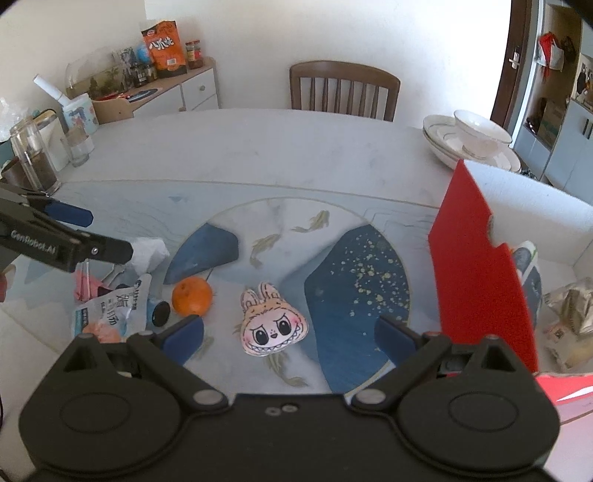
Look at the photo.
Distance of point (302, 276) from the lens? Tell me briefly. Approximately 26.5 cm.
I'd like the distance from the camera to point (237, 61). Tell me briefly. 100.2 cm from the camera.
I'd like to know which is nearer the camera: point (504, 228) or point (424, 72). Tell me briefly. I'd say point (504, 228).
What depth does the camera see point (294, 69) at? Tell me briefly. About 93.8 cm.
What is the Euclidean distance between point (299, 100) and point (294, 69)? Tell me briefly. About 14.9 cm, straight-line.
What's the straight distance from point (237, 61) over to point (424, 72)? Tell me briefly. Straight line: 81.7 cm.
